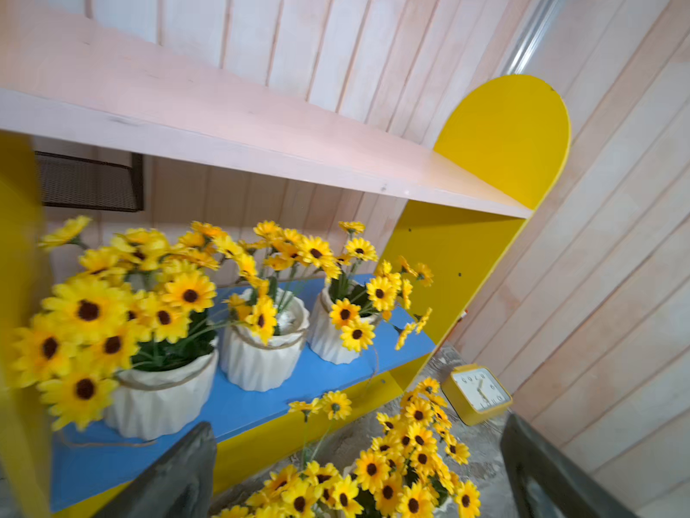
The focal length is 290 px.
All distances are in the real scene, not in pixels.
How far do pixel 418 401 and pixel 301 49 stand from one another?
0.528m

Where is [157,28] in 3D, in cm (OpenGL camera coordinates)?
(-22.9, 26.5, -37.4)

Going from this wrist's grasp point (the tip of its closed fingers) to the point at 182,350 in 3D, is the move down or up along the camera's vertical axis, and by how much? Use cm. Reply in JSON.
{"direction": "down", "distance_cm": 2.3}

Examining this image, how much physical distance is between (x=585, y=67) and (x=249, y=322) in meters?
0.829

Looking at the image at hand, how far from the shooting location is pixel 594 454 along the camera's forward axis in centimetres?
60.5

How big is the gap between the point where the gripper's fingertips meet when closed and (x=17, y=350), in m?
0.187

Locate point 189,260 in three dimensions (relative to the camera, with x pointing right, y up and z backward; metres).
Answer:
(-0.132, -0.002, -0.255)

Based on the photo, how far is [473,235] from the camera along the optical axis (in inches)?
17.81

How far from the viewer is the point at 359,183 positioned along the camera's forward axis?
0.640ft

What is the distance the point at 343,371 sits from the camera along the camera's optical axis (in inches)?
15.63

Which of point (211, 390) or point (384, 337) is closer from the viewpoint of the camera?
point (211, 390)

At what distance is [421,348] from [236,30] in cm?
52.8

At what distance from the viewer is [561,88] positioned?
644mm

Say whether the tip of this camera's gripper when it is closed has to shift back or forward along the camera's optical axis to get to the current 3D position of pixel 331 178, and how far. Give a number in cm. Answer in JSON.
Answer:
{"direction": "forward", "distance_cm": 8.7}

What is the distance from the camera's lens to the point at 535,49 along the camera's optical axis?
67.9 centimetres

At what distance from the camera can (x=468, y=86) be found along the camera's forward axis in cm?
68.7

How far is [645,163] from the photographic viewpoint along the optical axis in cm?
54.4

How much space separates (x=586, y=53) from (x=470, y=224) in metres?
0.509

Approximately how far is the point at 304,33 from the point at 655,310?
0.793m

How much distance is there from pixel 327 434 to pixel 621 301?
638 millimetres

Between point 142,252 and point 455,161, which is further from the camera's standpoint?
point 455,161

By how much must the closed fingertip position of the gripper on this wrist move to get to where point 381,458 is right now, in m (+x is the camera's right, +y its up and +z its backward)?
(0.036, -0.150, -0.216)

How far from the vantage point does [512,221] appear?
1.328 feet

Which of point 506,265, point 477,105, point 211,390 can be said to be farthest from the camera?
point 506,265

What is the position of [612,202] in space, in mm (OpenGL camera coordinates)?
(561, 111, -581)

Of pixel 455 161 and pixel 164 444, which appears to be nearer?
pixel 164 444

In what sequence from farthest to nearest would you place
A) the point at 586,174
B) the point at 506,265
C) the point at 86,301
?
the point at 506,265, the point at 586,174, the point at 86,301
